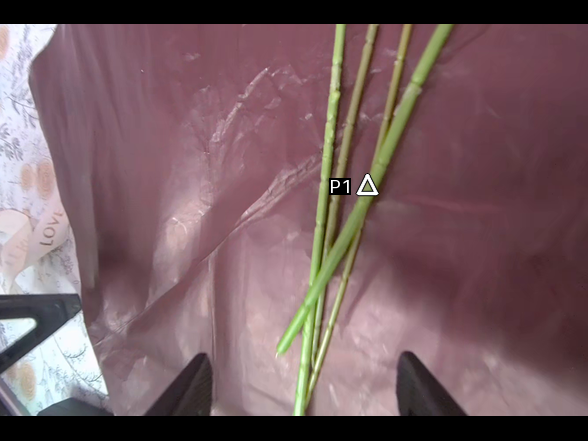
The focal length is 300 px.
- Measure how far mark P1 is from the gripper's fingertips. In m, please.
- 0.083 m away.
